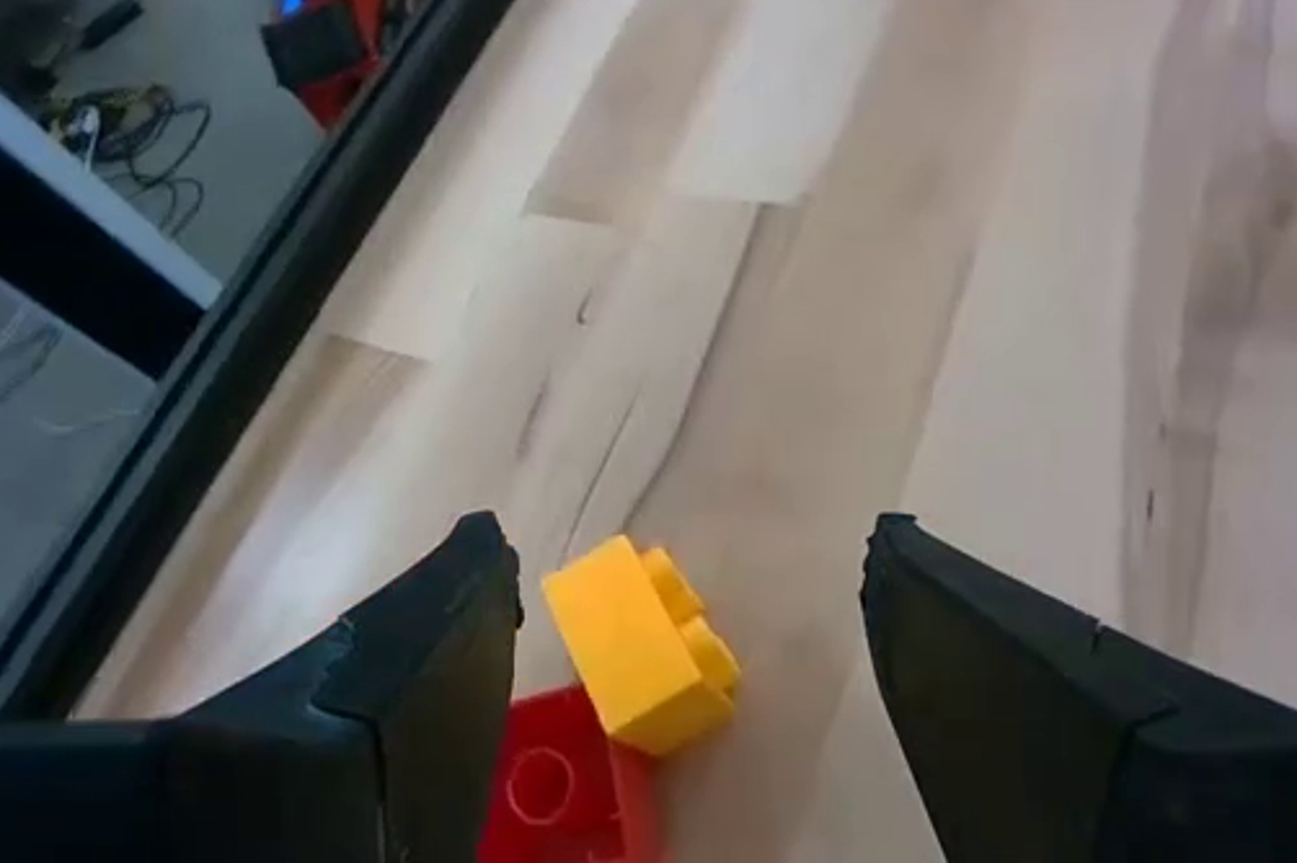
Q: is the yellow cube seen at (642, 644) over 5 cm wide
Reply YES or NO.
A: NO
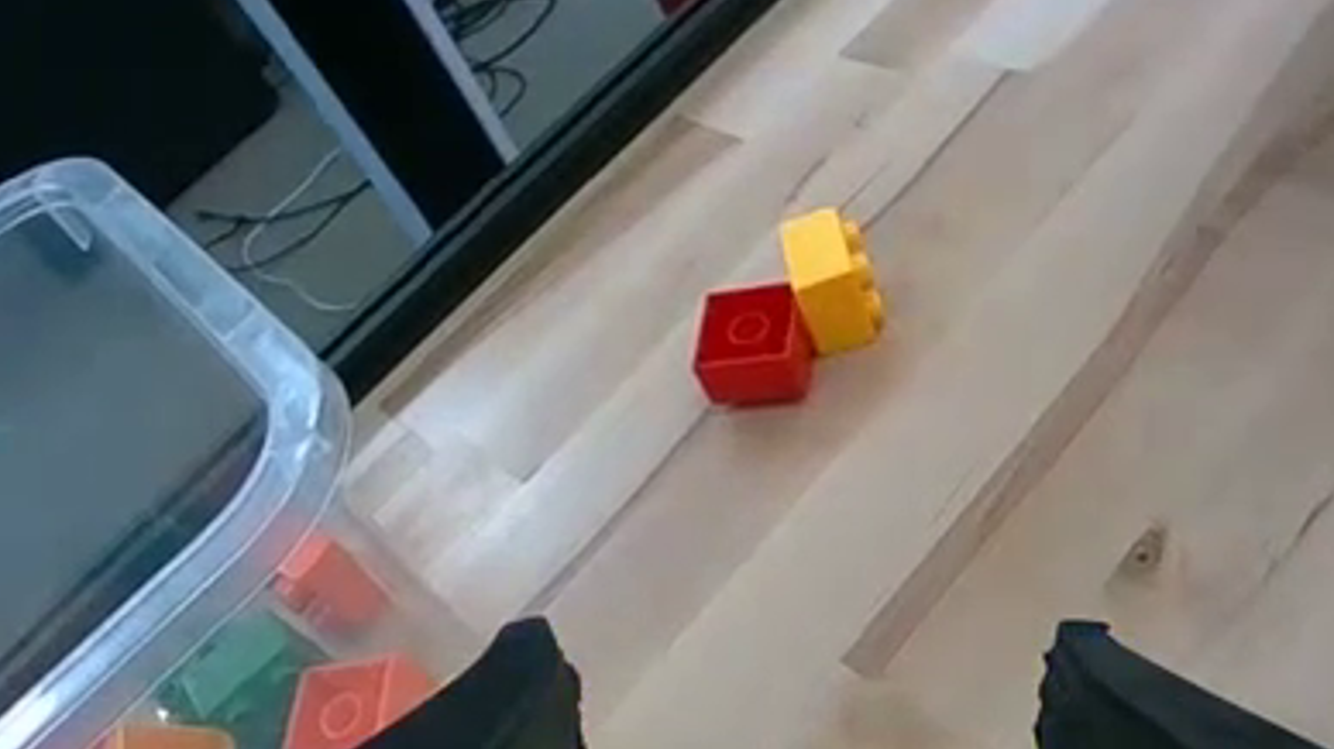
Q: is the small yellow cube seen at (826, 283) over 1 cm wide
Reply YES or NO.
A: YES
